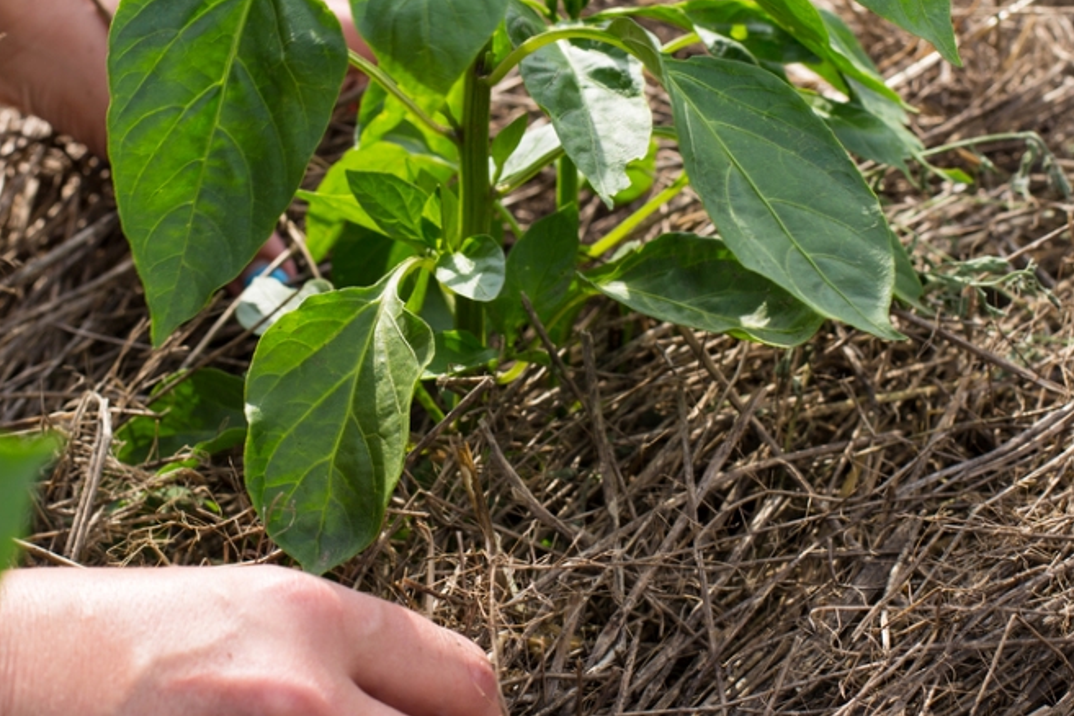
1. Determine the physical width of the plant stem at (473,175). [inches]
0.3 inches.
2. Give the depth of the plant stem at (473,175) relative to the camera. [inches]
20.7 inches.
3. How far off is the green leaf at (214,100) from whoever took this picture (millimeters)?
482 millimeters.
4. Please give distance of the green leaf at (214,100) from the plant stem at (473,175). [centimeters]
8.5 centimeters.
